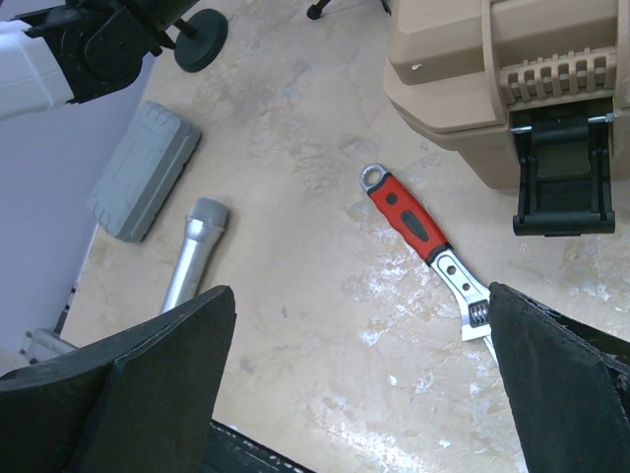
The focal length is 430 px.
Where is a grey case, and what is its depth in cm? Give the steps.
Location: (144, 168)
Opposite edges: (108, 233), (174, 114)
Span in pixels = √((174 − 108)² + (233 − 114)²) = 136 px
Real span ≈ 19.7 cm
Depth = focal length × real span / span in pixels = 430 × 19.7 / 136 = 62.3 cm
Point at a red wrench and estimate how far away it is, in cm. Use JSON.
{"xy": [421, 231], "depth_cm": 41.1}
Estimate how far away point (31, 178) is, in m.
0.676
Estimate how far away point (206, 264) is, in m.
0.562
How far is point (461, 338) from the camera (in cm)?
38.3
